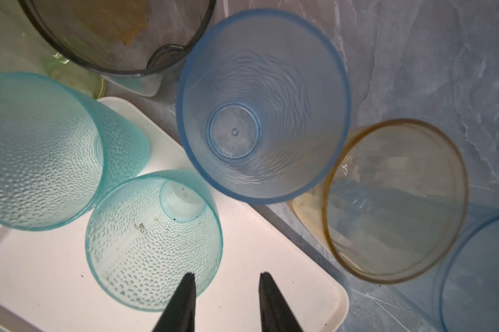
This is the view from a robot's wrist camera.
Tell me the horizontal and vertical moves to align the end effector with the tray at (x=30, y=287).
226 millimetres to the left and 126 millimetres down.
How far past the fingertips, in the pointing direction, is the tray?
Still 85 millimetres.
